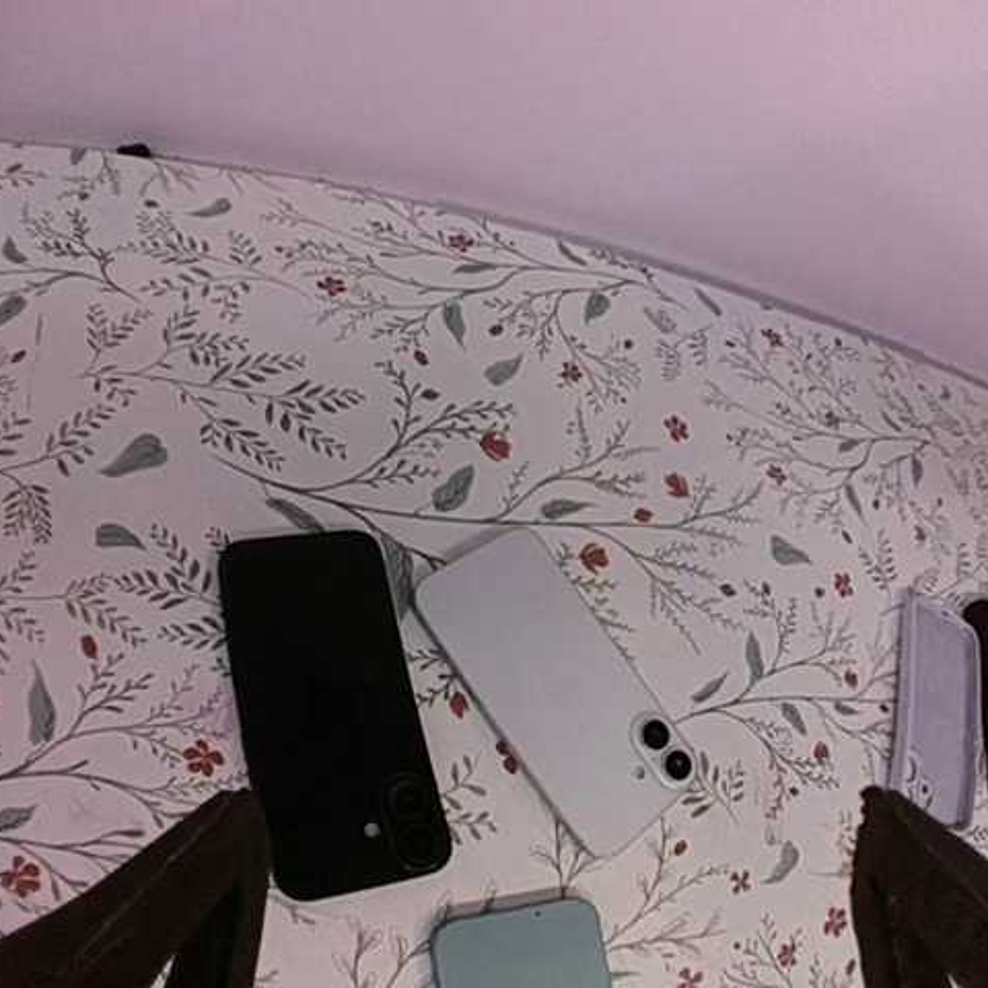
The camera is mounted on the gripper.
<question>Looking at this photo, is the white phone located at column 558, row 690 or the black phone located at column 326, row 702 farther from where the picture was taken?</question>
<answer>The white phone is more distant.</answer>
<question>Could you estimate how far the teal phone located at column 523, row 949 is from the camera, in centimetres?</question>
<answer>Roughly 24.0 cm.</answer>
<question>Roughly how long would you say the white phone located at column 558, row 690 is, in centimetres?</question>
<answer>About 14.5 cm.</answer>
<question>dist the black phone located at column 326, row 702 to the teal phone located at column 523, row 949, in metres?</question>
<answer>They're about 0.128 m apart.</answer>
